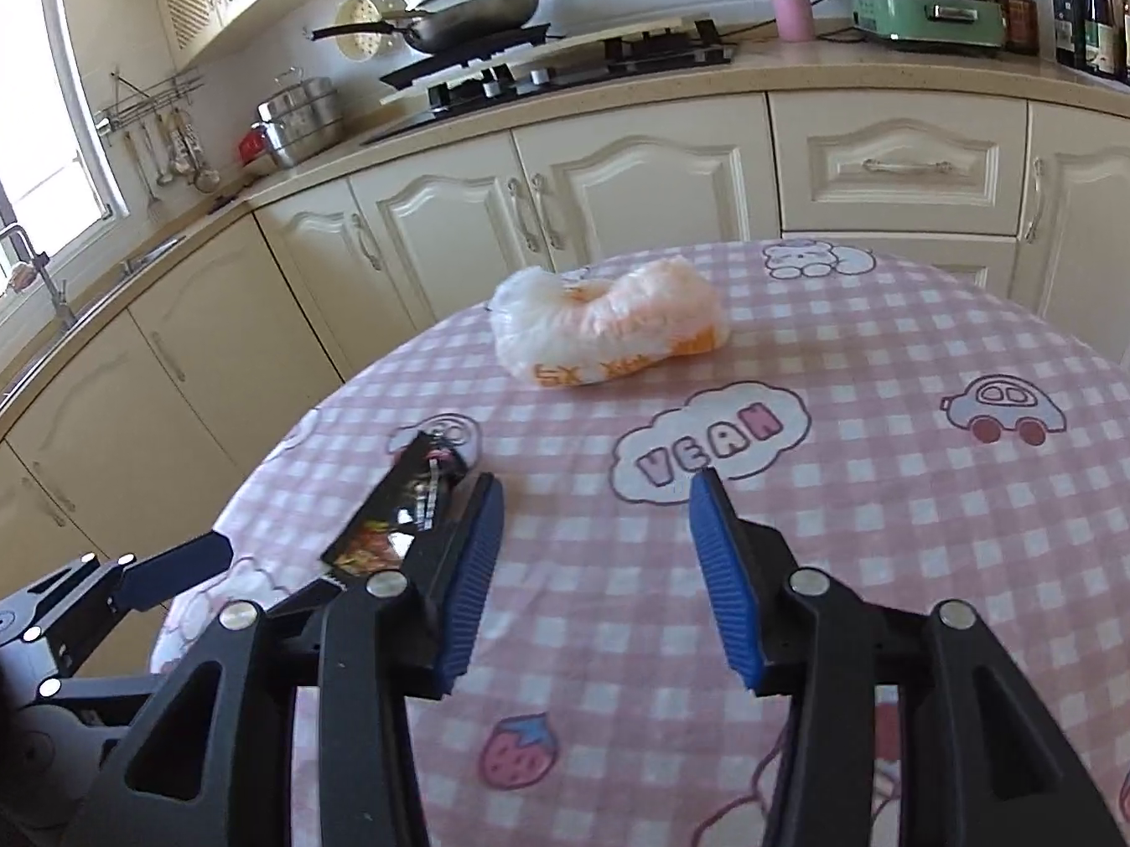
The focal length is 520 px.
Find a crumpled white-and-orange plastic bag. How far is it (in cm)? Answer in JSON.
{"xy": [606, 323], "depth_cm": 25.6}
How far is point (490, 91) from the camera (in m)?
0.845
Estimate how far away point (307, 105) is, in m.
1.246
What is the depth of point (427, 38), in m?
0.897
